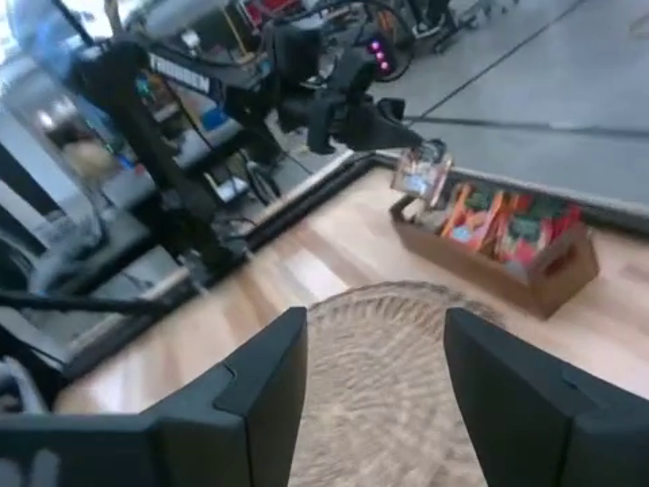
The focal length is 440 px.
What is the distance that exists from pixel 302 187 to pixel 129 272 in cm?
52.1

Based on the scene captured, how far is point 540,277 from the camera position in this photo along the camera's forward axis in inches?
15.03

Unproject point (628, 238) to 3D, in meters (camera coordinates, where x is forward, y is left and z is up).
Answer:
(0.426, -0.302, 0.005)

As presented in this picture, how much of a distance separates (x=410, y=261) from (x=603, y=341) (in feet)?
0.85

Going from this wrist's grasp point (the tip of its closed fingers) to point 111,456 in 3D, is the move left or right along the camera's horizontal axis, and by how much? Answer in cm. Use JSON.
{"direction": "left", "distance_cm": 3.1}

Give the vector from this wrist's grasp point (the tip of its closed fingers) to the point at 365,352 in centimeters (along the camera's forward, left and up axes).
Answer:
(37.0, -3.2, -10.0)

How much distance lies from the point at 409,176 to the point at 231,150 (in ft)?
2.60

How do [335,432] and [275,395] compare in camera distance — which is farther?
[335,432]

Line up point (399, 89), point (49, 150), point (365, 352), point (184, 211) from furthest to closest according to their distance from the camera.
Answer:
point (399, 89)
point (49, 150)
point (184, 211)
point (365, 352)

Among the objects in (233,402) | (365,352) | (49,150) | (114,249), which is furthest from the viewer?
(49,150)

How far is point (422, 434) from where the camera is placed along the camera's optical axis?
14.33 inches

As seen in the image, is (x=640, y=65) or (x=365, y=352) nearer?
(x=365, y=352)

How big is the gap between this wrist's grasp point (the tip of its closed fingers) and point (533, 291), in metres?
0.33

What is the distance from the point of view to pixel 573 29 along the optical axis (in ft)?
10.76

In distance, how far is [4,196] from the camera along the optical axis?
347.5 centimetres

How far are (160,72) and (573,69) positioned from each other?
2.94 meters

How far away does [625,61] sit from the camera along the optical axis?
2.50 m

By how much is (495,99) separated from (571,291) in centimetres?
296.2

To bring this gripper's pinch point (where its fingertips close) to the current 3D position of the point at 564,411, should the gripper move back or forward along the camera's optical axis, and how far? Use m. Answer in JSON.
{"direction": "back", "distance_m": 0.050}

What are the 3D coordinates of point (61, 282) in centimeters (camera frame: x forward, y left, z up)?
(108.5, 64.6, -9.5)

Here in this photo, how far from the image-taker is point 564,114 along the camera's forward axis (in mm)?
2394

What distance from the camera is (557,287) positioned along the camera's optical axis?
392 millimetres

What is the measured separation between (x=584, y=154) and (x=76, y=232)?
212.7cm

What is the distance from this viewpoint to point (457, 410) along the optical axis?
0.36 m

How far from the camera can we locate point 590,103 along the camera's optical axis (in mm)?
2345

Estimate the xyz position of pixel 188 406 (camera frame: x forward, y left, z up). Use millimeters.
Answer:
(61, 19, -22)

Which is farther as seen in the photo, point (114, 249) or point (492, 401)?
point (114, 249)
